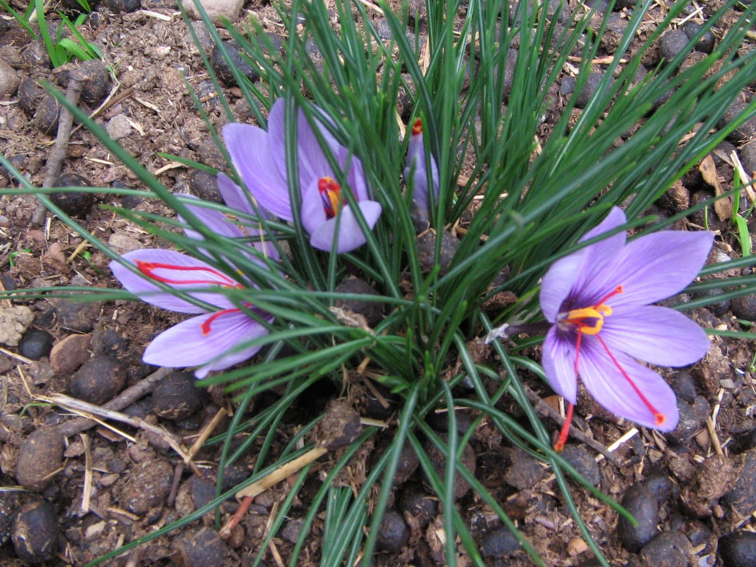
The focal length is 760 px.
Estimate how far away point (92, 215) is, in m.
0.304
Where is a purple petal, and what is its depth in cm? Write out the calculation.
Location: (201, 346)
Endpoints: (142, 357), (266, 330)
Size in pixels = sqrt((266 - 142)**2 + (357 - 330)**2) = 127 px
True size ~ 3.7 cm
Depth = focal length * true size / size in pixels = 760 * 3.7 / 127 = 22.1 cm
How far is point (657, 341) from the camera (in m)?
0.210
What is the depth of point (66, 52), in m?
0.343
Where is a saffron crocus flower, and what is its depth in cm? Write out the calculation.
Location: (622, 321)
Endpoints: (563, 445), (622, 211)
Size in pixels = sqrt((622 - 563)**2 + (445 - 211)**2) = 241 px
True size ~ 6.6 cm
Depth = focal length * true size / size in pixels = 760 * 6.6 / 241 = 20.8 cm
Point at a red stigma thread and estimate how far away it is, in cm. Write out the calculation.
Location: (160, 265)
Endpoints: (137, 267), (243, 286)
Size in pixels = sqrt((243 - 137)**2 + (286 - 267)**2) = 108 px
True size ~ 3.0 cm
Depth = focal length * true size / size in pixels = 760 * 3.0 / 108 = 21.1 cm
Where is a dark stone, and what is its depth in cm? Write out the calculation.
Location: (642, 516)
Endpoints: (633, 553), (642, 485)
Size in pixels = sqrt((642 - 633)**2 + (553 - 485)**2) = 69 px
True size ~ 2.2 cm
Depth = focal length * true size / size in pixels = 760 * 2.2 / 69 = 24.2 cm
